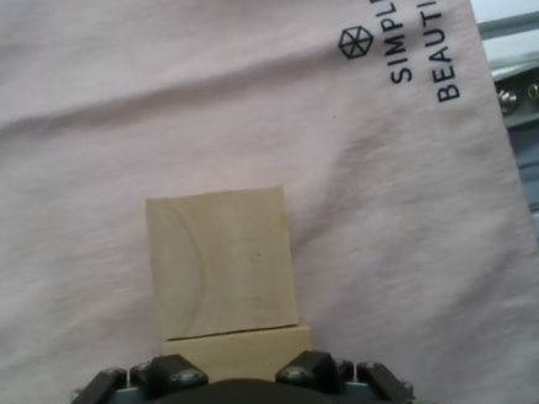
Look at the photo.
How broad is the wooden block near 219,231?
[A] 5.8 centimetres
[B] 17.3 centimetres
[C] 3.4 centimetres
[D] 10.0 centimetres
[A]

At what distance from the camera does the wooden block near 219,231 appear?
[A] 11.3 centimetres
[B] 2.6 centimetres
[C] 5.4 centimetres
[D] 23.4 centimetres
[D]

